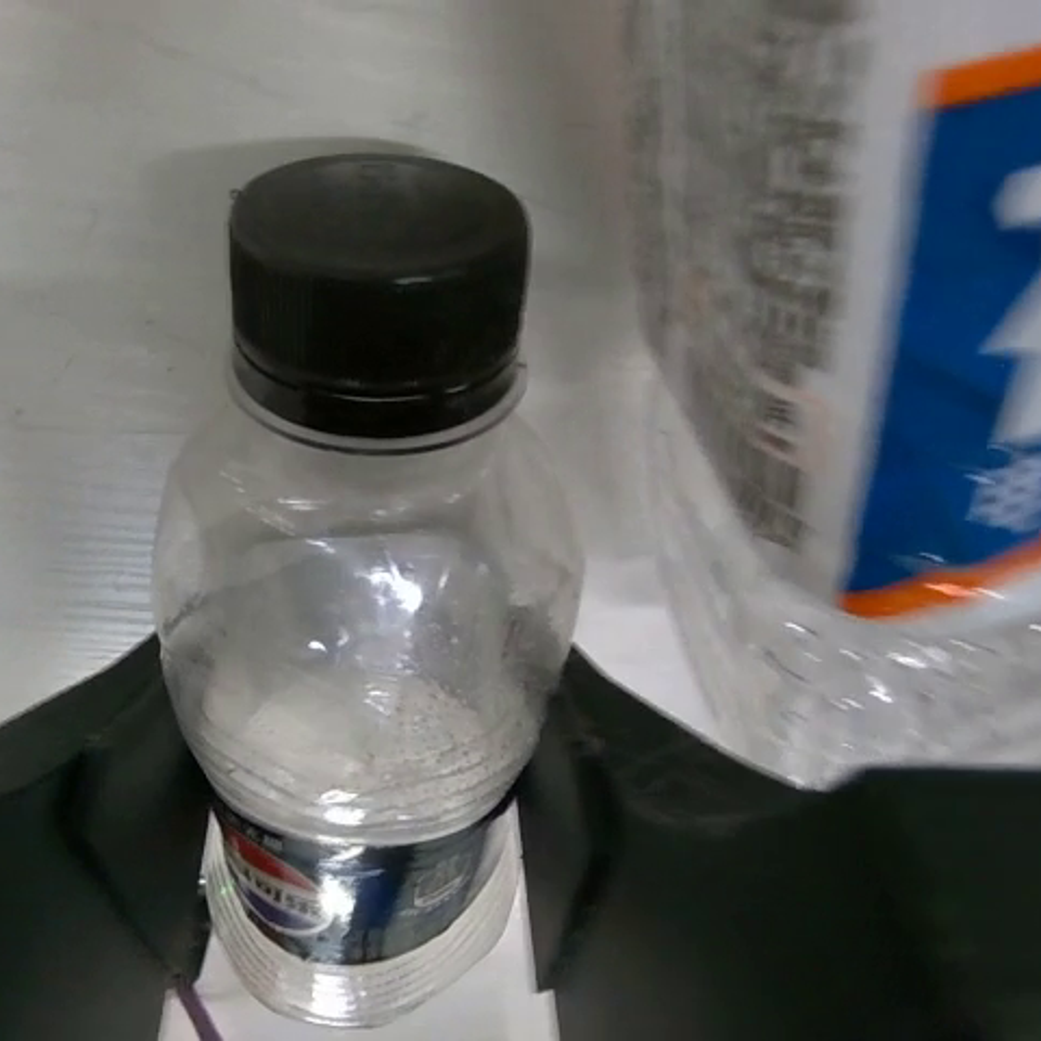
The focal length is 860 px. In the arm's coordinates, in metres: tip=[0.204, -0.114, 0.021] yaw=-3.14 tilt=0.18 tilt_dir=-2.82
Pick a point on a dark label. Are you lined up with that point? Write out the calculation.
Dark label: at (335, 901)
Spot straight below the gripper: (367, 624)
Offset right in the picture ≈ -0.011 m
Offset up in the picture ≈ 0.008 m, ignoring height (the point only appears below the landing spot because of the viewpoint)
Picture right, in the arm's axes = (cos(yaw), sin(yaw)) = (cos(-3.14), sin(-3.14)) = (-1.000, -0.002)
Picture up, in the arm's axes = (-sin(yaw), cos(yaw)) = (0.002, -1.000)
Move = offset right × picture right + offset up × picture up = -0.011 × (-1.000, -0.002) + 0.008 × (0.002, -1.000) = (0.011, -0.008) m
New position = tip + move = (0.204, -0.114) + (0.011, -0.008) = (0.215, -0.122) m
Distance to move = √(0.011² + (-0.008)²) = 0.014 m
Lined up (within 0.02 m)? 0.014 < 0.02, so yes
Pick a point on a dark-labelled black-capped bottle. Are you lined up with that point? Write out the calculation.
Dark-labelled black-capped bottle: at (367, 562)
Spot straight below the gripper: (367, 624)
Offset right in the picture ≈ -0.003 m
Offset up in the picture ≈ 0.055 m
Picture right, in the arm's axes = (cos(yaw), sin(yaw)) = (cos(-3.14), sin(-3.14)) = (-1.000, -0.002)
Picture up, in the arm's axes = (-sin(yaw), cos(yaw)) = (0.002, -1.000)
Move = offset right × picture right + offset up × picture up = -0.003 × (-1.000, -0.002) + 0.055 × (0.002, -1.000) = (0.003, -0.055) m
New position = tip + move = (0.204, -0.114) + (0.003, -0.055) = (0.207, -0.169) m
Distance to move = √(0.003² + (-0.055)²) = 0.055 m
Lined up (within 0.02 m)? 0.055 ≥ 0.02, so no
